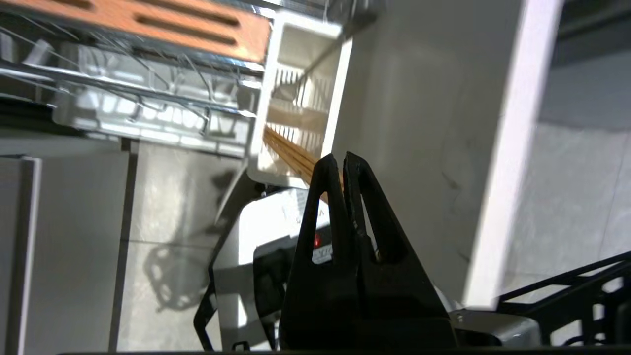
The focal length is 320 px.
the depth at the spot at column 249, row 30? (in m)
0.34 metres
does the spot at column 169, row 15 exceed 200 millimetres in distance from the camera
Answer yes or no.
yes
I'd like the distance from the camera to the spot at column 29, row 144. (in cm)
43 centimetres
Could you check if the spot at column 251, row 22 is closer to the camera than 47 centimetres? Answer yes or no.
yes
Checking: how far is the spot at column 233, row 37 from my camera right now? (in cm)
34 centimetres
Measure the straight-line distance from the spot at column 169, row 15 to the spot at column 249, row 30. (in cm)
8 centimetres
